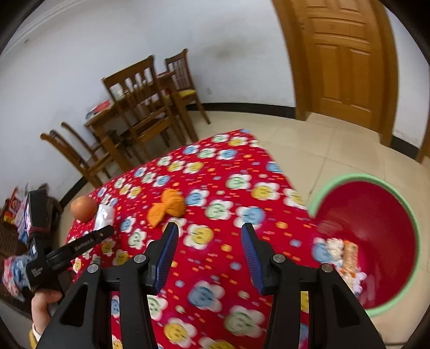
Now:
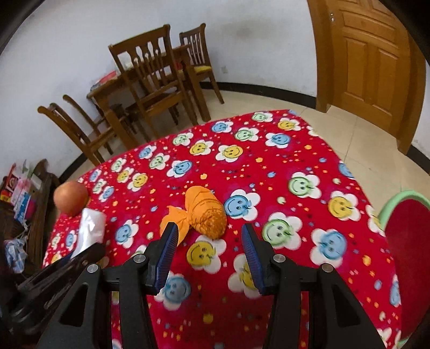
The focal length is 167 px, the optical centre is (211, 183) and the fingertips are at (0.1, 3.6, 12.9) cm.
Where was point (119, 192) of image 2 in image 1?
[121, 200]
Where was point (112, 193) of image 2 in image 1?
[117, 202]
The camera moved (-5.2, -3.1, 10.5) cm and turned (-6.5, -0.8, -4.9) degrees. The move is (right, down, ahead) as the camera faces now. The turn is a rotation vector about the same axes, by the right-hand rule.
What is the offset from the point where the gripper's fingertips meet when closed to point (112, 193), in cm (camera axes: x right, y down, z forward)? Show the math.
In image 1: (117, 202)
Lens distortion: noticeable, but triangulation still works here
Without the rotation = (117, 202) rotated by (6.5, 0.8, 4.9) degrees = (120, 175)
Disparity in y = 175 − 193 = -18 px
Pixels from centre = 175 − 183 = -8 px
Depth = (focal length × move down − pixels from centre × move ahead) ÷ disparity = (167 × (-3.1) − (-8) × 10.5) ÷ (-18) = (-517.7 − (-84)) ÷ (-18) = -433.7 ÷ (-18) = 24.1 cm
Right of the camera ≈ -16.3 cm
Down from the camera ≈ 1.6 cm
Offset = (right, down, depth) − fingertips = (-16.3, 1.6, 24.1) − (0.1, 3.6, 12.9) = (-16.4, -2.0, 11.2) cm
Between the fingers? no
